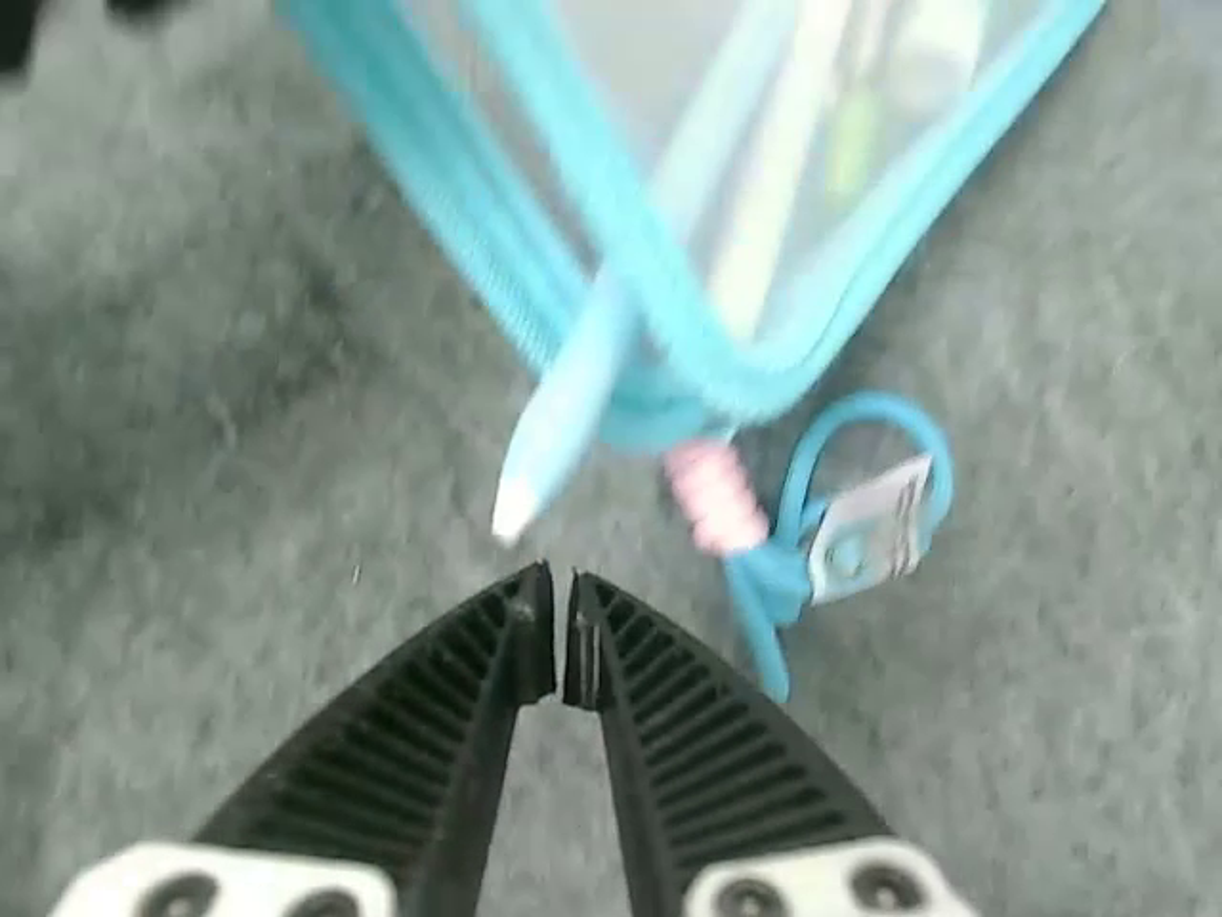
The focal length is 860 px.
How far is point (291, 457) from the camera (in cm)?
20.6
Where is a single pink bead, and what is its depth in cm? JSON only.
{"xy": [711, 493], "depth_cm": 21.5}
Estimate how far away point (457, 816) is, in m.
0.089
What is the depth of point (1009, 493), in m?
0.234
